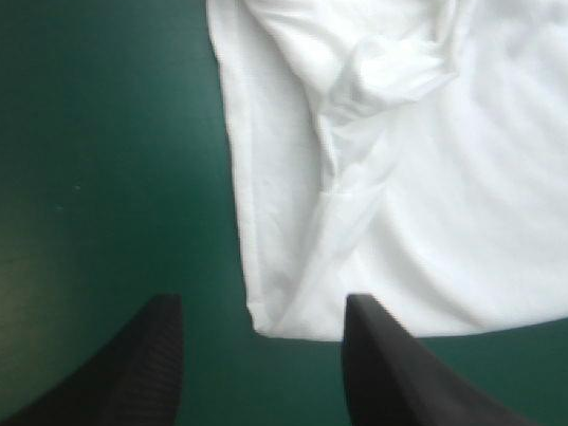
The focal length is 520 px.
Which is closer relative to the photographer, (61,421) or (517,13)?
(61,421)

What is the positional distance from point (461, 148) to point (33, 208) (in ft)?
0.76

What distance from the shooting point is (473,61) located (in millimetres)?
292

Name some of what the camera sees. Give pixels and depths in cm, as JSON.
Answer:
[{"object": "T-shirt", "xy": [404, 177], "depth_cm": 29.0}]

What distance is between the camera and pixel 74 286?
0.27 meters

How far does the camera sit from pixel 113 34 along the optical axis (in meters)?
0.26

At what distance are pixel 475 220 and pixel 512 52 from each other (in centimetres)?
9.5

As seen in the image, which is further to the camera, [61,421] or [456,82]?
[456,82]

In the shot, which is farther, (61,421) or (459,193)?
(459,193)

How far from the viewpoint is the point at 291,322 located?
27.6 cm

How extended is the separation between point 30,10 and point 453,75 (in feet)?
0.73

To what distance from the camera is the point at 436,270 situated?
0.30 m

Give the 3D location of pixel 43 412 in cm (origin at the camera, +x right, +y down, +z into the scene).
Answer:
(-3.3, 2.7, 7.2)

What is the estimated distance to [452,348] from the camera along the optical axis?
30.4cm

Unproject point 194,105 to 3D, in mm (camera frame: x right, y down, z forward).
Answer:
(-48, -57, 273)

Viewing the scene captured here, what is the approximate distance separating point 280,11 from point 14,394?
0.24 metres

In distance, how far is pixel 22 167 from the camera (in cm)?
26.4

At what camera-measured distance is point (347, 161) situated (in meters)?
0.26
